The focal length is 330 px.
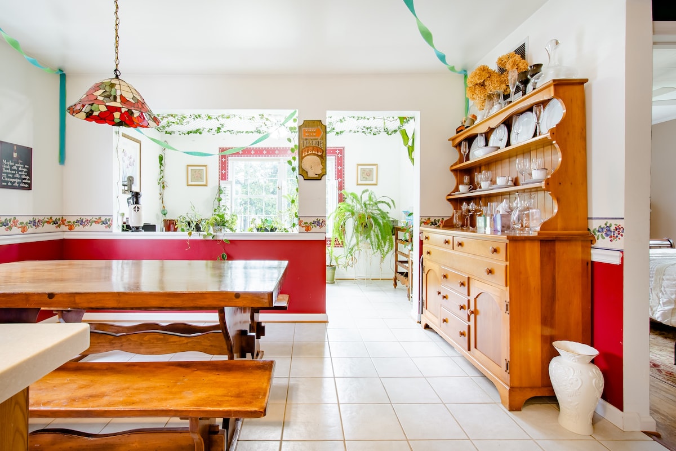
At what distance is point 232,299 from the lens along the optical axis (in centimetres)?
148

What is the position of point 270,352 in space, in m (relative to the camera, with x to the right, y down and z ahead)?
(-0.56, 1.04, 2.70)

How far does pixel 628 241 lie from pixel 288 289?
2.80 meters

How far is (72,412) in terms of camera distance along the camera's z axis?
3.79ft

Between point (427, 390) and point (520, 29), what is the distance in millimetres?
2865

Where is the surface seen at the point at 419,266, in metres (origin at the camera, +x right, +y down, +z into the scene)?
(0.87, 0.44, 3.49)

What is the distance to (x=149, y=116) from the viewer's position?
1878 millimetres

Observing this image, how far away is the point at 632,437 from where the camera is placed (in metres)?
1.69

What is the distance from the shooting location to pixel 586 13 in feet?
6.58

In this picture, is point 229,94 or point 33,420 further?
point 229,94

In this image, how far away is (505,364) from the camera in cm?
196

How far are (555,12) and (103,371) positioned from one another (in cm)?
340

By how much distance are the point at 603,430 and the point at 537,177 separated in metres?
1.44

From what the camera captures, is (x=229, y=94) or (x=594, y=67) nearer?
(x=594, y=67)

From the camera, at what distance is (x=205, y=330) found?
224 centimetres

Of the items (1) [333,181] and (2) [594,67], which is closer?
(2) [594,67]

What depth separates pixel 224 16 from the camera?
8.12ft

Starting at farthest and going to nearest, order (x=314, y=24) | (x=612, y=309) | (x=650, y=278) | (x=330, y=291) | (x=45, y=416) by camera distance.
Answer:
(x=330, y=291)
(x=650, y=278)
(x=314, y=24)
(x=612, y=309)
(x=45, y=416)

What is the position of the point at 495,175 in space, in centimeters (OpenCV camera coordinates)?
(138, -44, 287)

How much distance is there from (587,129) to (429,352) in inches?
76.9

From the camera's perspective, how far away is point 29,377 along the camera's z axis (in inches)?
19.0

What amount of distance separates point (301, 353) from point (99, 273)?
1547mm

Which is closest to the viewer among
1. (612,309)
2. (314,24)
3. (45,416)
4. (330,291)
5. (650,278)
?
(45,416)
